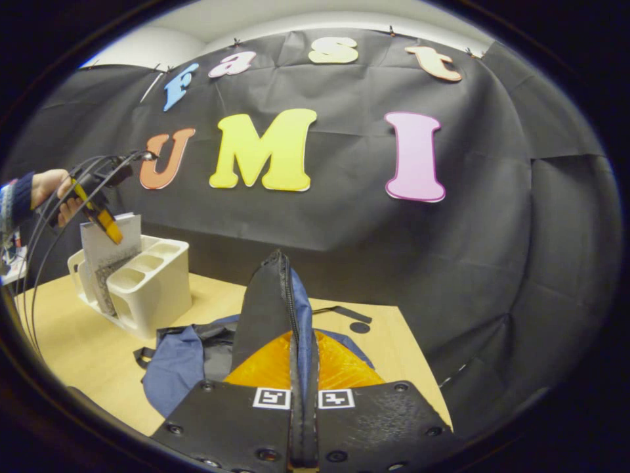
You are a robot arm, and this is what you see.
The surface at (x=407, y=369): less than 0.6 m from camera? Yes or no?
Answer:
Yes.
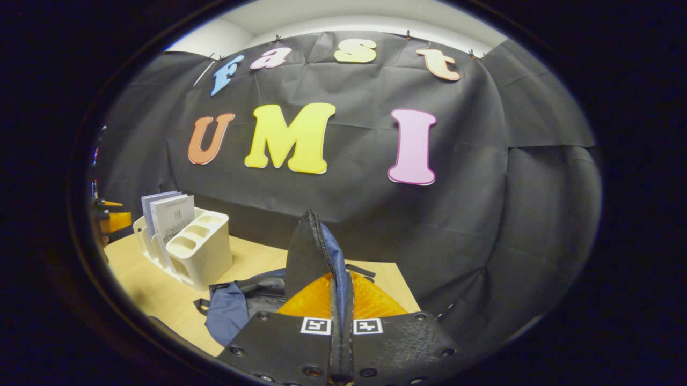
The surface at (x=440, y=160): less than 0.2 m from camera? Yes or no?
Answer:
No.
